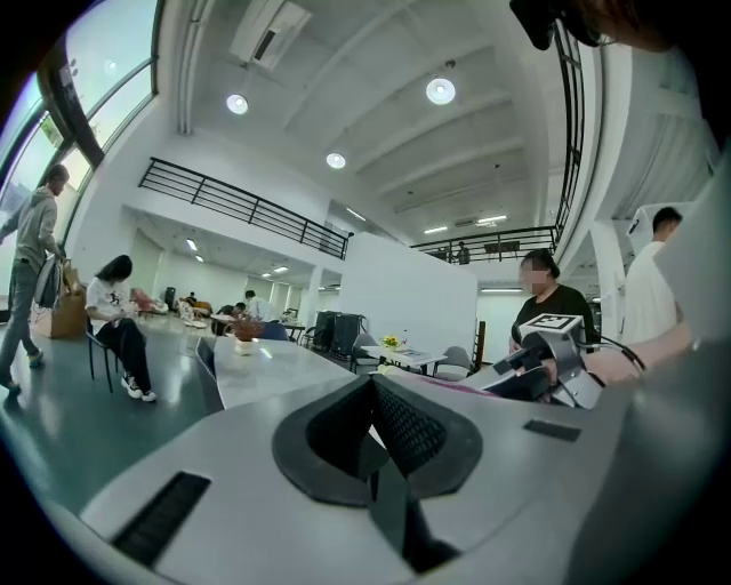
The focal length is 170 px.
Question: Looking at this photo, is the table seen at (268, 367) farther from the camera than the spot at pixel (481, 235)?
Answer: no

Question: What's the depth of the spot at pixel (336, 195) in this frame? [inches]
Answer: Depth: 210.4 inches.

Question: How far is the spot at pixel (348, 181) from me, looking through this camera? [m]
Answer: 5.650 metres, roughly.

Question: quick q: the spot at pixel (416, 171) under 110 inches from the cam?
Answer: no

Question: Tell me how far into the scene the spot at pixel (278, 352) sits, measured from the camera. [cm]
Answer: I'd estimate 108.1 centimetres.

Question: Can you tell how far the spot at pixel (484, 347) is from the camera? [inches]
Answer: 171.4 inches.

